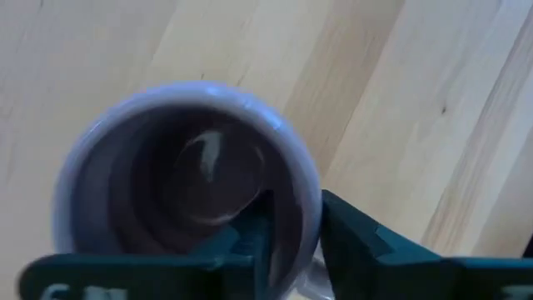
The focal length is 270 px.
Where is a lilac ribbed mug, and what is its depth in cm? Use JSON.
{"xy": [191, 149], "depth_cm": 17.2}
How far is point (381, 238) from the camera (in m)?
0.066
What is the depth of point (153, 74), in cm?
18.0
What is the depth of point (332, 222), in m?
0.083
